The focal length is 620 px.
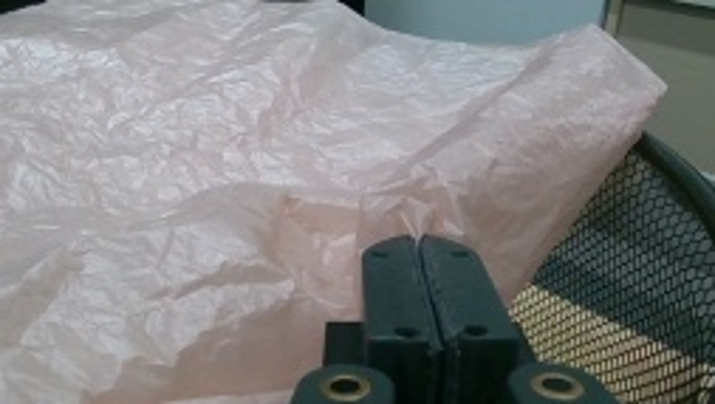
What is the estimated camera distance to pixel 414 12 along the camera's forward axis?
1.804 meters

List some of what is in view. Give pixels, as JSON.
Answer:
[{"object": "black mesh bin", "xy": [642, 320]}]

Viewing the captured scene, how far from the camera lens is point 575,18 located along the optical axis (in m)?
1.483

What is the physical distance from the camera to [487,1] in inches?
63.98

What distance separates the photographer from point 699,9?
1309mm

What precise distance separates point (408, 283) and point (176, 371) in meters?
0.061

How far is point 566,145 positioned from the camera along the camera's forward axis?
157mm

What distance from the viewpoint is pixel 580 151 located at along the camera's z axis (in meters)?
0.157

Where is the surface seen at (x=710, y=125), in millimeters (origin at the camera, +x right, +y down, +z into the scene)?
(786, -169, 1370)

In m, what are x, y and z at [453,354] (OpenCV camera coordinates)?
(0.012, 0.020, 0.078)

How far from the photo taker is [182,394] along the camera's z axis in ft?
0.423

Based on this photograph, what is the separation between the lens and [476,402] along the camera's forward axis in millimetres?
78
